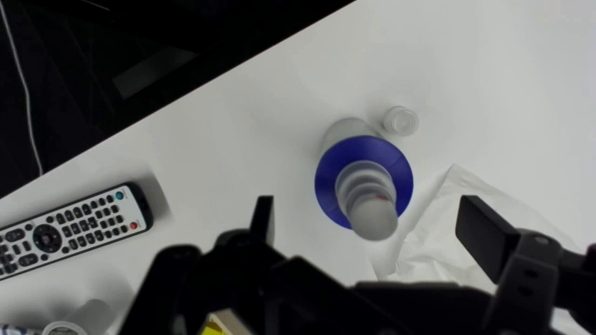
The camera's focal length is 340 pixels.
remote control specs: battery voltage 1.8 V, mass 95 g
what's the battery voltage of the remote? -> 1.8 V
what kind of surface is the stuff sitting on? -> Plain white tabletop
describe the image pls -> A top-down view past black gripper fingers shows an upright object with a blue ring, a small clear cap-like piece, a remote control and a crumpled white sheet.
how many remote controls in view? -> Just one
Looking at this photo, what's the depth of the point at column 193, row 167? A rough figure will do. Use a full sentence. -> In this image, the depth of the point at column 193, row 167 is roughly 325 millimetres.
